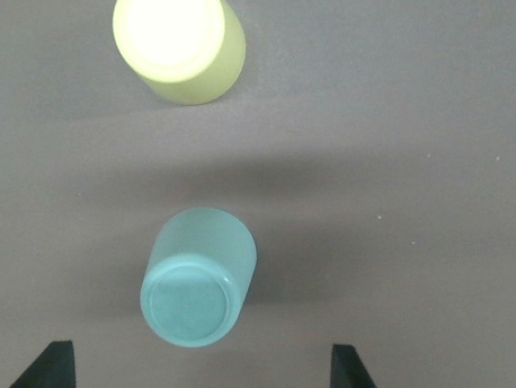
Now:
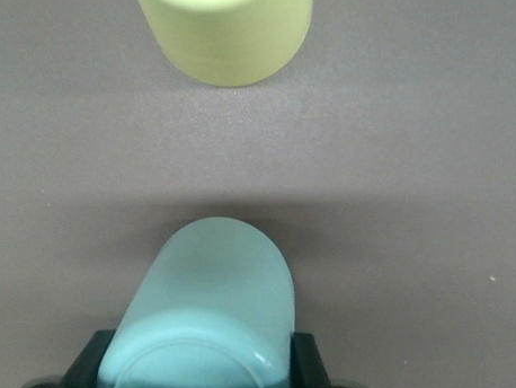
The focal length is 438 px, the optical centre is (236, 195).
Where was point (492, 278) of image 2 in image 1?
[380, 215]
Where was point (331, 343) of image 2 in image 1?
[278, 267]
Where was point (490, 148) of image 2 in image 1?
[370, 131]
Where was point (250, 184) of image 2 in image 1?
[215, 168]
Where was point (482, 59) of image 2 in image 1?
[360, 72]
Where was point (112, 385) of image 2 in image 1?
[146, 291]
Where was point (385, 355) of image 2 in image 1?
[314, 272]
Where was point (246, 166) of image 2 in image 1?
[211, 156]
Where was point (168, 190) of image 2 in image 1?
[160, 177]
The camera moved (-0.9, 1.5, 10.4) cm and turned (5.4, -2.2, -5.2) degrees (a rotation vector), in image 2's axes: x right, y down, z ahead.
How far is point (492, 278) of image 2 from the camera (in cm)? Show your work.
Same point in image 1: (380, 215)
Lens distortion: small
With the camera's turn undone = (380, 215) rotated by (-5.4, 2.2, 5.2) degrees = (396, 271)
Parallax in x = 396 - 492 = -96 px
Pixels from centre = 396 - 236 = 160 px
Depth = (focal length × move right - pixels from centre × move ahead) / parallax = (438 × (-0.9) - 160 × 10.4) / (-96) = (-394.2 - 1664) / (-96) = -2058.2 / (-96) = 21.4 cm
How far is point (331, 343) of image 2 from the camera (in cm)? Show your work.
Same point in image 1: (278, 267)
Lens distortion: small
With the camera's turn undone = (278, 267) rotated by (-5.4, 2.2, 5.2) degrees = (287, 315)
Parallax in x = 287 - 331 = -44 px
Pixels from centre = 287 - 236 = 51 px
Depth = (focal length × move right - pixels from centre × move ahead) / parallax = (438 × (-0.9) - 51 × 10.4) / (-44) = (-394.2 - 530.4) / (-44) = -924.6 / (-44) = 21.0 cm
